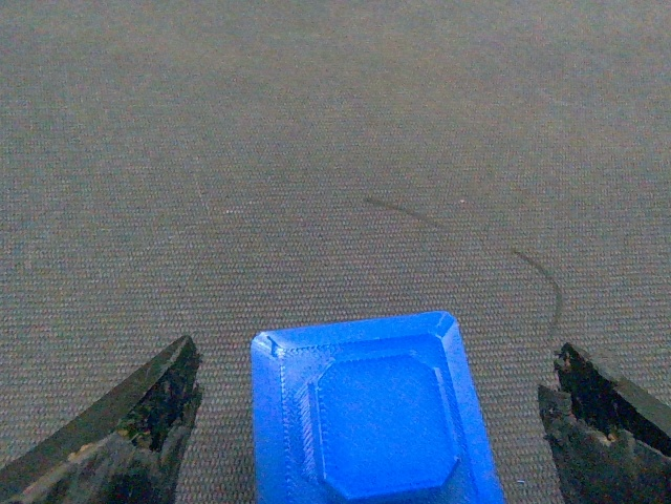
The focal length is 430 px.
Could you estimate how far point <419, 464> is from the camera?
8 cm
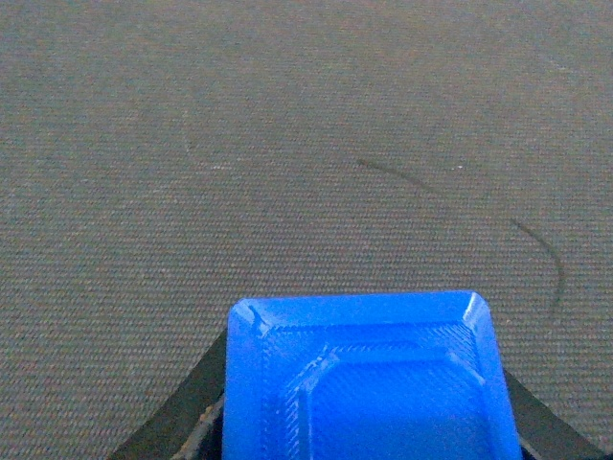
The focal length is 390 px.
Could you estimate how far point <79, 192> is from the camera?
16 cm
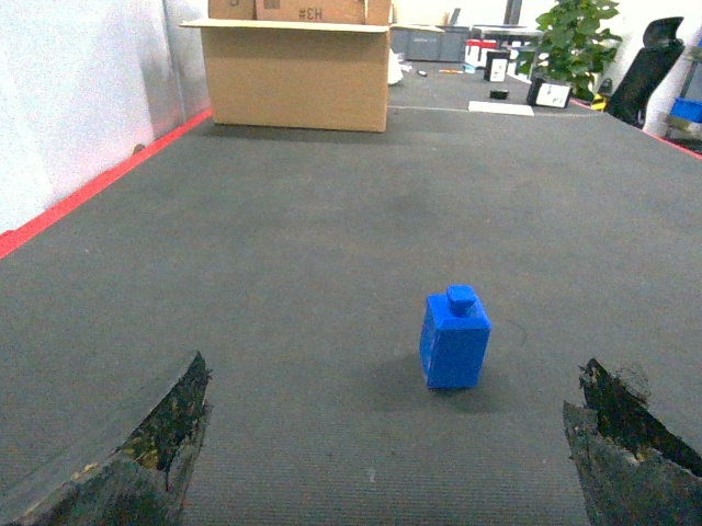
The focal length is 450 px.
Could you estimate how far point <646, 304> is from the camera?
52 cm
